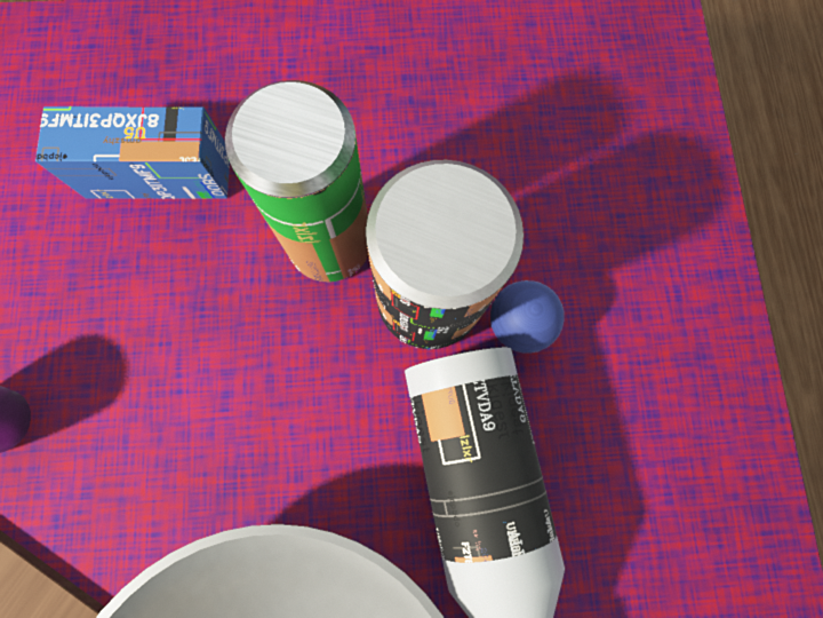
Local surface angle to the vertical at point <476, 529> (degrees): 65
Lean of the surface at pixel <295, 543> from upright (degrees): 36
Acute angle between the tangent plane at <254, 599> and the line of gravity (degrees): 53
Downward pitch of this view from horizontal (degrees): 77
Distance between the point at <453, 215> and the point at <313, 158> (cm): 6.1
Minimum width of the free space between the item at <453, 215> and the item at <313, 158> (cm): 1.4
